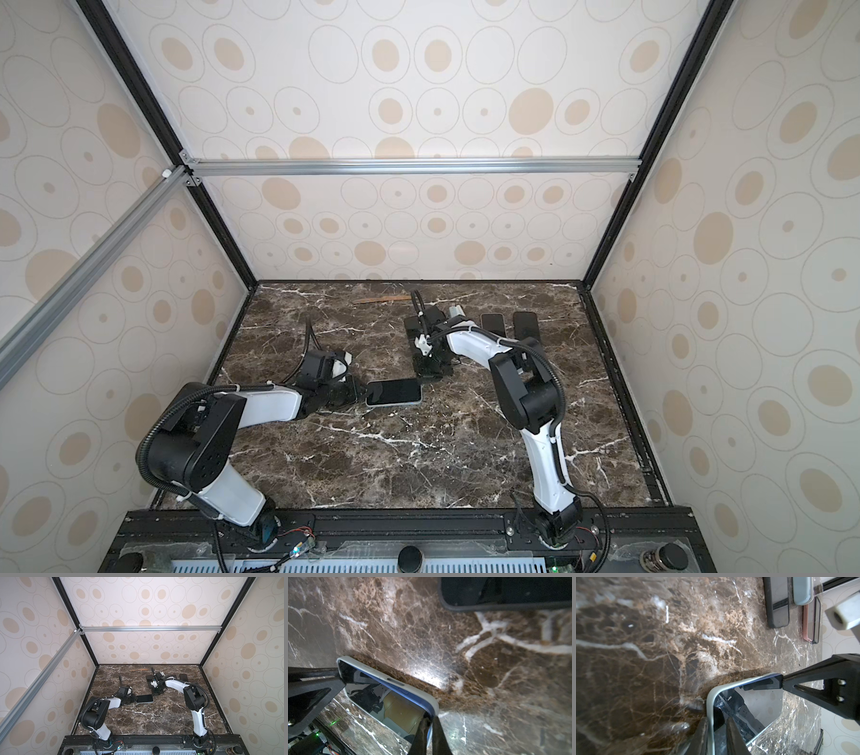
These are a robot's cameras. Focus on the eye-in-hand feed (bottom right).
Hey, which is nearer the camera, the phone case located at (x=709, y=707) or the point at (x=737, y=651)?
The phone case located at (x=709, y=707).
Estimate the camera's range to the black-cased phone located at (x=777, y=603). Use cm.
17.1 cm.
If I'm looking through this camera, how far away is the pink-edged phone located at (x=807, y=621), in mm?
289 mm.
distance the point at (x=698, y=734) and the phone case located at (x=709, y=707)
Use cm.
2.3 cm.
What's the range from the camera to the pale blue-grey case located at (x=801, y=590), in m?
0.229 m.
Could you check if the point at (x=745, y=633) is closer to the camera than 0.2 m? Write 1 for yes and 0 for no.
1
